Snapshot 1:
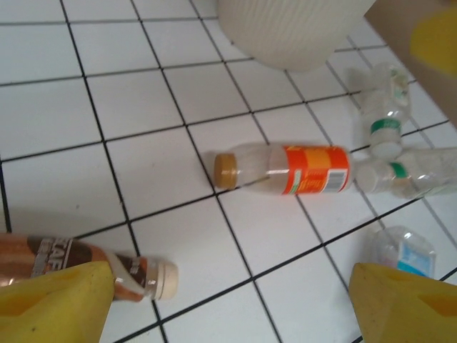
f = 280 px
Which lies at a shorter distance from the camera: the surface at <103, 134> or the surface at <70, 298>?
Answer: the surface at <70, 298>
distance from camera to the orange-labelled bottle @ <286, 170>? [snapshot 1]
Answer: 12.0 in
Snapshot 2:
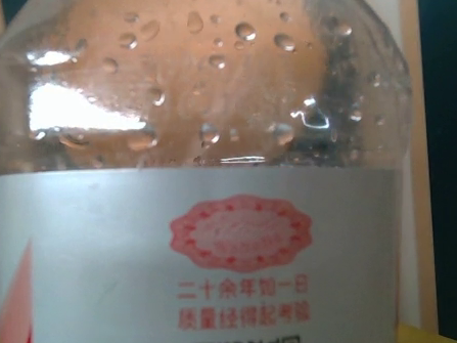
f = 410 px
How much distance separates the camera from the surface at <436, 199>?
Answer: 12.0 in
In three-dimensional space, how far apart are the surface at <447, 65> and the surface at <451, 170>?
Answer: 2.9 in
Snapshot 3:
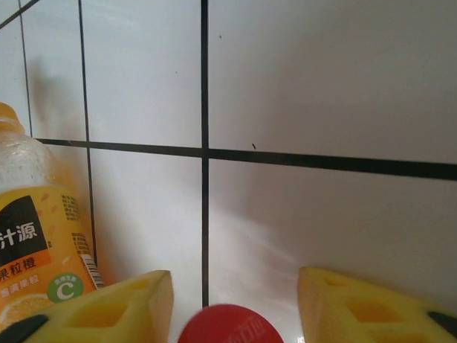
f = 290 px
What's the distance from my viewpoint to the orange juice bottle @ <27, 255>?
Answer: 5.7 in
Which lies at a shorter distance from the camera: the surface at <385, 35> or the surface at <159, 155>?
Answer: the surface at <385, 35>
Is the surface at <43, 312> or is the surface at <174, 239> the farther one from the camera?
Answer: the surface at <174, 239>
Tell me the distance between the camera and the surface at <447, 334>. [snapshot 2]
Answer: 12.5 in
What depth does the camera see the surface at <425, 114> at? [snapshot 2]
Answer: 11.7 in
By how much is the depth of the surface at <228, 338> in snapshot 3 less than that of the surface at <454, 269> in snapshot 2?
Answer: 9.5 in
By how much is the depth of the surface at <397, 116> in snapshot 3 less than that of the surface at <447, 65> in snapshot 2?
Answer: 8.5 in
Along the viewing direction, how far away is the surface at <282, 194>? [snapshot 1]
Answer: 12.8 in
